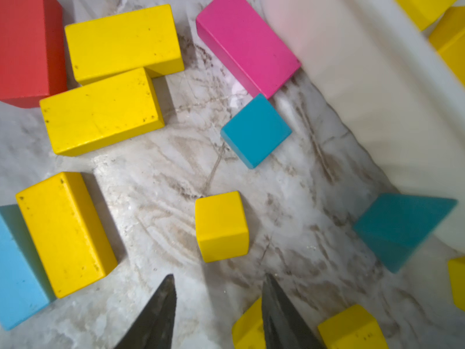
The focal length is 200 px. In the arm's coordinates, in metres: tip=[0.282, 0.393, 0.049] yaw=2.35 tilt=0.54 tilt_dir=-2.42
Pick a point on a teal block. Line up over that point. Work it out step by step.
Teal block: at (257, 130)
Going straight down, the gripper lands at: (218, 264)
Gap right in the image: about 0.020 m
Gap up in the image: about 0.074 m
Image right, in the arm's axes = (cos(yaw), sin(yaw)) = (cos(2.35), sin(2.35)) = (-0.703, 0.711)
Image up, in the arm's axes = (-sin(yaw), cos(yaw)) = (-0.711, -0.703)
Move = gap right * image right + gap up * image up = 0.020 * (-0.703, 0.711) + 0.074 * (-0.711, -0.703) = (-0.067, -0.038) m
Goal = tip + move = (0.282, 0.393) + (-0.067, -0.038) = (0.215, 0.355) m
Length of the move = sqrt((-0.067)^2 + (-0.038)^2) = 0.077 m
Lined up before the move (within 0.02 m)? 0.077 >= 0.02, so no
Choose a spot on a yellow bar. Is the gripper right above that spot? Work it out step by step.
Yellow bar: at (73, 247)
Going straight down, the gripper lands at: (218, 264)
Gap right in the image: about -0.080 m
Gap up in the image: about 0.013 m
Image right, in the arm's axes = (cos(yaw), sin(yaw)) = (cos(2.35), sin(2.35)) = (-0.703, 0.711)
Image up, in the arm's axes = (-sin(yaw), cos(yaw)) = (-0.711, -0.703)
Move = gap right * image right + gap up * image up = -0.080 * (-0.703, 0.711) + 0.013 * (-0.711, -0.703) = (0.047, -0.066) m
Goal = tip + move = (0.282, 0.393) + (0.047, -0.066) = (0.329, 0.327) m
Length of the move = sqrt(0.047^2 + (-0.066)^2) = 0.081 m
Lined up (within 0.02 m)? 0.081 >= 0.02, so no
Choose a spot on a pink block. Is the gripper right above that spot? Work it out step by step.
Pink block: at (237, 35)
Going straight down, the gripper lands at: (218, 264)
Gap right in the image: about 0.008 m
Gap up in the image: about 0.125 m
Image right, in the arm's axes = (cos(yaw), sin(yaw)) = (cos(2.35), sin(2.35)) = (-0.703, 0.711)
Image up, in the arm's axes = (-sin(yaw), cos(yaw)) = (-0.711, -0.703)
Move = gap right * image right + gap up * image up = 0.008 * (-0.703, 0.711) + 0.125 * (-0.711, -0.703) = (-0.094, -0.082) m
Goal = tip + move = (0.282, 0.393) + (-0.094, -0.082) = (0.188, 0.311) m
Length of the move = sqrt((-0.094)^2 + (-0.082)^2) = 0.125 m
Lined up (within 0.02 m)? 0.125 >= 0.02, so no
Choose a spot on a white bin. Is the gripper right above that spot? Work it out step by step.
White bin: at (412, 115)
Going straight down, the gripper lands at: (218, 264)
Gap right in the image: about 0.075 m
Gap up in the image: about 0.071 m
Image right, in the arm's axes = (cos(yaw), sin(yaw)) = (cos(2.35), sin(2.35)) = (-0.703, 0.711)
Image up, in the arm's axes = (-sin(yaw), cos(yaw)) = (-0.711, -0.703)
Move = gap right * image right + gap up * image up = 0.075 * (-0.703, 0.711) + 0.071 * (-0.711, -0.703) = (-0.103, 0.003) m
Goal = tip + move = (0.282, 0.393) + (-0.103, 0.003) = (0.179, 0.396) m
Length of the move = sqrt((-0.103)^2 + 0.003^2) = 0.103 m
Lined up (within 0.02 m)? 0.103 >= 0.02, so no
